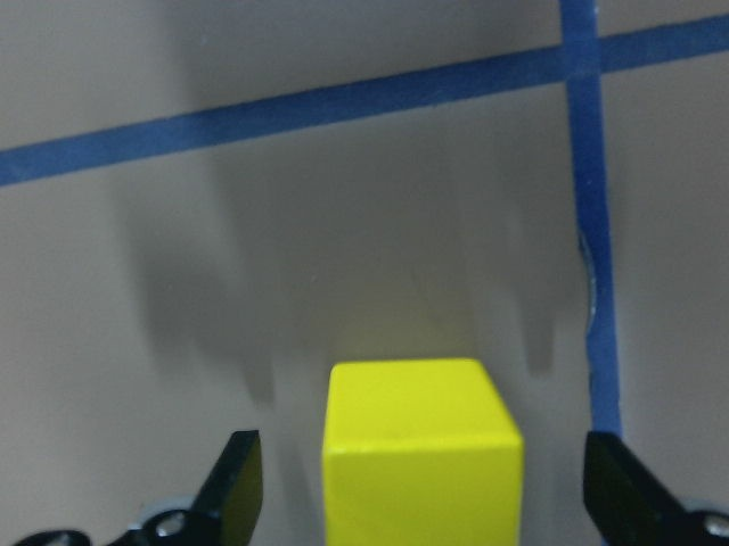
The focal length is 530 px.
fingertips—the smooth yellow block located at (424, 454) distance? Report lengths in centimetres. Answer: About 2.2 centimetres straight-line.
